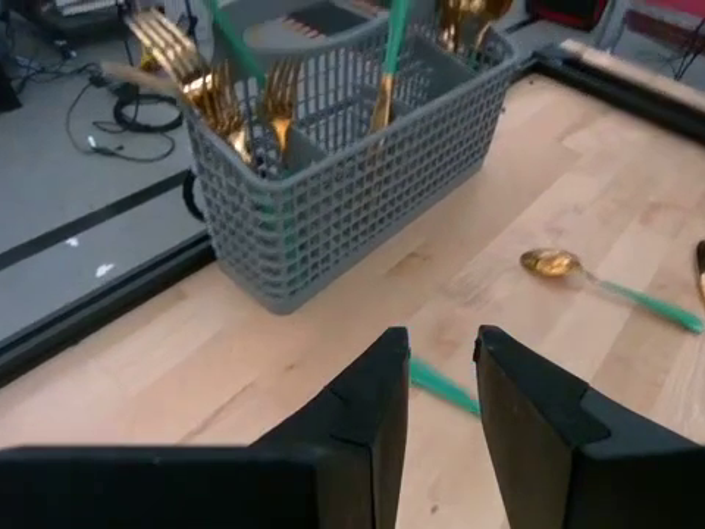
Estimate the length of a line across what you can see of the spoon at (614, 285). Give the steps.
Physical span ≈ 16.1 cm
Endpoints: (524, 253), (700, 317)
Span in pixels = √((700 - 524)² + (317 - 253)²) = 187 px
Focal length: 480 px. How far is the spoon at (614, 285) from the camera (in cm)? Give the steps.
Distance = focal length · physical span / span in pixels = 480 · 16.1 / 187 = 41.3 cm
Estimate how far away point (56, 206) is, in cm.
155.8
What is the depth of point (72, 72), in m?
2.114
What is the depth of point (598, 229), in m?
0.493
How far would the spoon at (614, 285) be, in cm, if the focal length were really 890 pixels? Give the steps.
Distance = focal length · physical span / span in pixels = 890 · 16.1 / 187 = 76.6 cm
